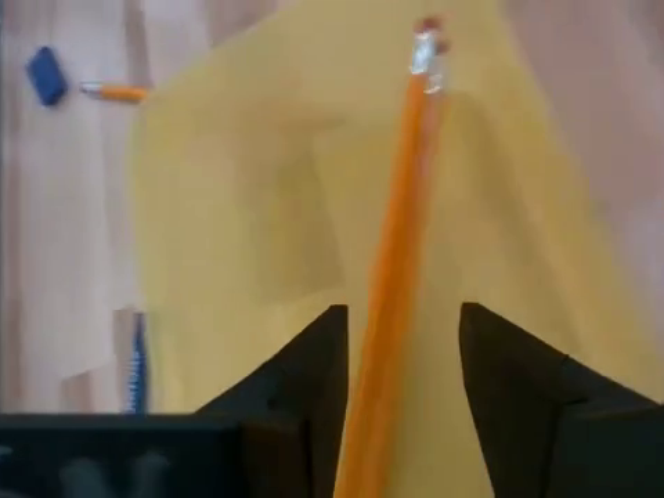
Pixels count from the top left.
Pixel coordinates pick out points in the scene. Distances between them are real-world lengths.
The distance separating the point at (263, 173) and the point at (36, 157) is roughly 17.0 cm.
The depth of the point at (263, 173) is 19.1 cm.
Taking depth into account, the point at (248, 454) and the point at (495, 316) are 7.1 cm apart.
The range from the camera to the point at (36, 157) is 27.4 cm.
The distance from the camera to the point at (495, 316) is 9.5 cm.
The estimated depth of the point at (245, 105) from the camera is 20.5 cm.
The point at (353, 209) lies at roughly 16.8 cm from the camera.
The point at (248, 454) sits 3.8 cm from the camera.
